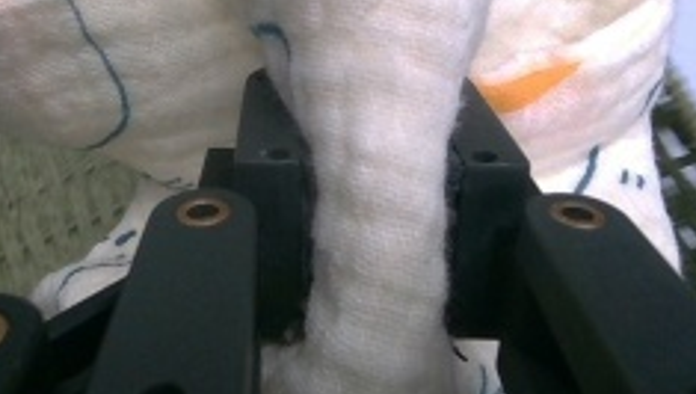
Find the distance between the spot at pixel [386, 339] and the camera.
3.4 inches.

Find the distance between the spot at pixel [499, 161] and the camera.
3.3 inches.

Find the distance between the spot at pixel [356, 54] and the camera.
3.4 inches.

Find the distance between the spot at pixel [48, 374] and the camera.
2.6 inches.

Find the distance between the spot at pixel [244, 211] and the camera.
3.1 inches.

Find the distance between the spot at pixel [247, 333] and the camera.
2.4 inches.

